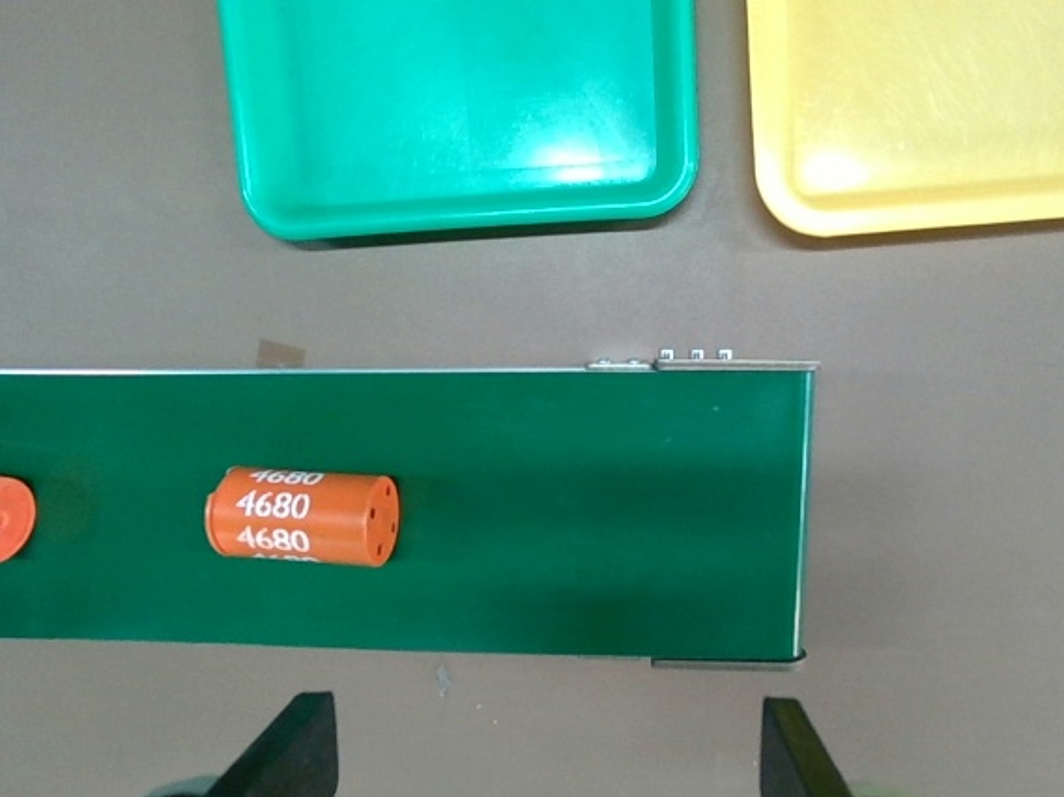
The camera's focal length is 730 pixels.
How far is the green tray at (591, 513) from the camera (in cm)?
39.1
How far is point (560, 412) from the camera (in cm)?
36.1
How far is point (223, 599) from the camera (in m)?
0.39
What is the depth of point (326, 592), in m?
0.39
